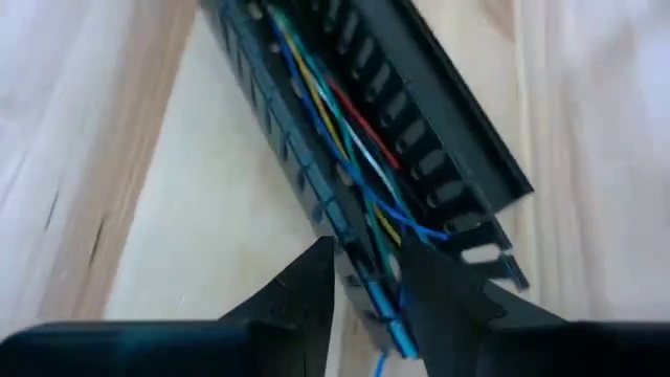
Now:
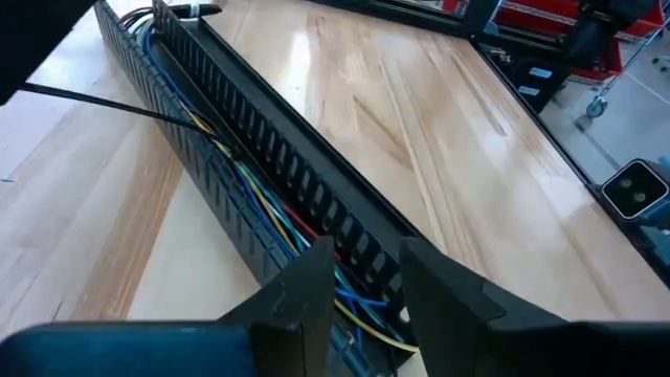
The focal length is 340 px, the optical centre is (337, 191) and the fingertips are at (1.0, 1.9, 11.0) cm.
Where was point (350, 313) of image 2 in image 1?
[398, 238]
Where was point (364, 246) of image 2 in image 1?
[431, 165]
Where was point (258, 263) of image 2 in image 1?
[291, 174]
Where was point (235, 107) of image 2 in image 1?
out of view
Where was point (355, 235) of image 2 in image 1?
[424, 149]
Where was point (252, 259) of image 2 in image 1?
[285, 166]
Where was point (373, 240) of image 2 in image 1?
[450, 163]
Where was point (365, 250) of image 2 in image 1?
[433, 171]
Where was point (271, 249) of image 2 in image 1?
[308, 169]
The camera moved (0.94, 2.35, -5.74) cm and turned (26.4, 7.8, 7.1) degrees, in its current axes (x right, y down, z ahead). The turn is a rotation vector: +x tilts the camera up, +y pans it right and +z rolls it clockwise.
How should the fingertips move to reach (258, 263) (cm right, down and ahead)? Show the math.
Match in image 1: (291, 174)
Lens distortion: small
Corrected for the turn = (291, 174) rotated by (-26.4, -7.8, -7.1) degrees = (244, 351)
Disparity in y = 351 − 263 = 88 px
Pixels from centre = 351 − 191 = 160 px
Depth = (focal length × move down − pixels from centre × move ahead) / disparity = (340 × 2.35 − 160 × (-5.74)) / 88 = (799 − (-918.4)) / 88 = 1717.4 / 88 = 19.5 cm
Right of the camera = (x − centre x) × depth / focal length = (258 − 337) × 19.5 / 340 = -4.5 cm
Down from the camera = (y − centre y) × depth / focal length = (263 − 191) × 19.5 / 340 = 4.1 cm
From the fingertips = (right, down, depth) − fingertips = (-4.5, 4.1, 19.5) − (1.0, 1.9, 11.0) = (-5.5, 2.2, 8.5) cm
Between the fingers? no
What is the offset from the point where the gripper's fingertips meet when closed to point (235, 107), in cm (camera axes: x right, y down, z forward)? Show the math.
Match in image 1: out of view, so can't triangulate
Depth ≈ 26.7 cm
Right of the camera = (x − centre x) × depth / focal length = (235 − 337) × 26.7 / 340 = -8.0 cm
Down from the camera = (y − centre y) × depth / focal length = (107 − 191) × 26.7 / 340 = -6.6 cm
From the fingertips = (right, down, depth) − fingertips = (-8.0, -6.6, 26.7) − (1.0, 1.9, 11.0) = (-9.0, -8.5, 15.7) cm
Between the fingers? no
